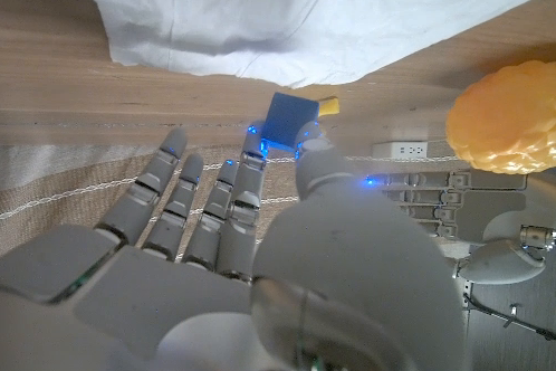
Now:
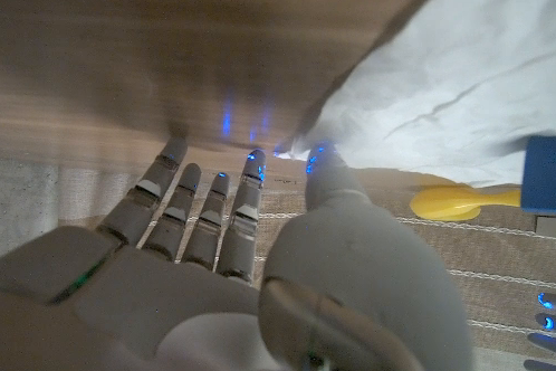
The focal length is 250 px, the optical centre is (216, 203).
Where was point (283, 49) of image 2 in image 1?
out of view
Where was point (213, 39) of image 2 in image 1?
out of view
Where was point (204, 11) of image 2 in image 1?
out of view
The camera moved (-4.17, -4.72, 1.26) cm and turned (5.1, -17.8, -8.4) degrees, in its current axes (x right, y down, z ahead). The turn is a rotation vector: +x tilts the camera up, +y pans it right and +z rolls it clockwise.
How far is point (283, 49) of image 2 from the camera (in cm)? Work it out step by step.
Same point in image 1: out of view, so can't triangulate
Estimated depth ≈ 6.1 cm
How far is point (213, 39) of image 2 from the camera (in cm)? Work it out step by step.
Same point in image 1: out of view, so can't triangulate
Estimated depth ≈ 6.0 cm
